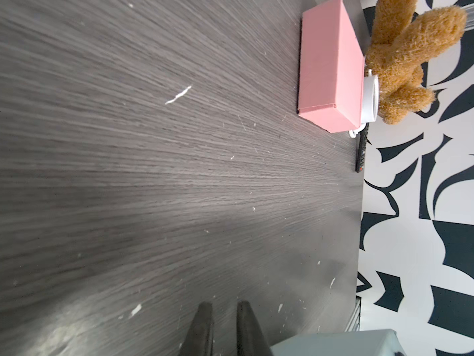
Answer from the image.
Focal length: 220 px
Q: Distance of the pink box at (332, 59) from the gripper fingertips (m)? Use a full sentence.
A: The gap between the jaw tips and the pink box at (332, 59) is about 0.259 m.
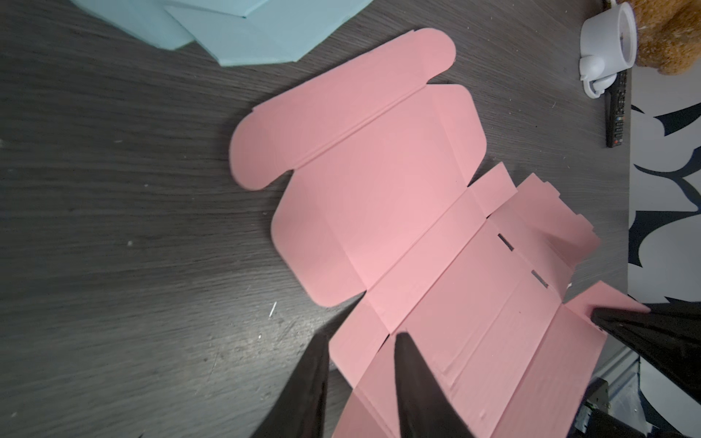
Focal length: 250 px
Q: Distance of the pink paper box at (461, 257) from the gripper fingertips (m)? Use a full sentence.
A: The gap between the jaw tips and the pink paper box at (461, 257) is about 0.157 m.
